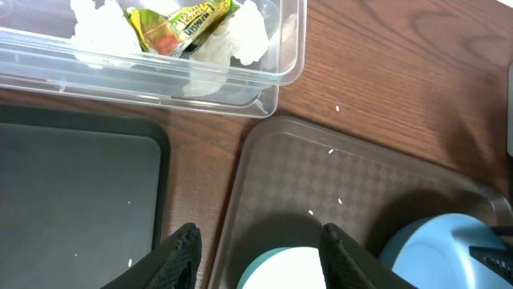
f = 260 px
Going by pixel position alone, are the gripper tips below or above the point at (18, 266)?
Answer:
above
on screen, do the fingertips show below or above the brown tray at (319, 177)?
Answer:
below
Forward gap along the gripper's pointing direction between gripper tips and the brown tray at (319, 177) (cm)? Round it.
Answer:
18 cm
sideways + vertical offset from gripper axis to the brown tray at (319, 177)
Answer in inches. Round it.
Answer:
right: 3 in, down: 4 in
